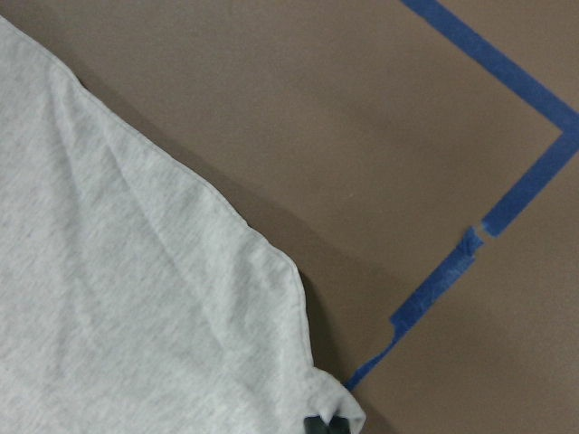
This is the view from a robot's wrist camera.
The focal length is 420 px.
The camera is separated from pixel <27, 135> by 0.22 m.
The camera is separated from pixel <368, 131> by 0.20 m.
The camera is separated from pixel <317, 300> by 0.20 m.
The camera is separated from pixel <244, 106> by 0.21 m.
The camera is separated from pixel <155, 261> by 0.21 m.
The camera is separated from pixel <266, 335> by 0.20 m.
